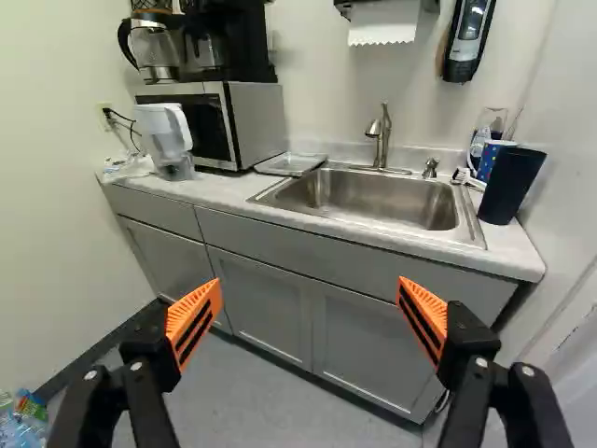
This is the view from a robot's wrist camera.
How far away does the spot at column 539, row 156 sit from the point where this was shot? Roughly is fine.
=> 440 millimetres, roughly.
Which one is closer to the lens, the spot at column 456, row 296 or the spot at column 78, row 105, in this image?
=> Looks like the spot at column 456, row 296.
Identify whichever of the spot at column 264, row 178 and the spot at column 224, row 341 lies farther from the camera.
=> The spot at column 224, row 341, it's more distant.
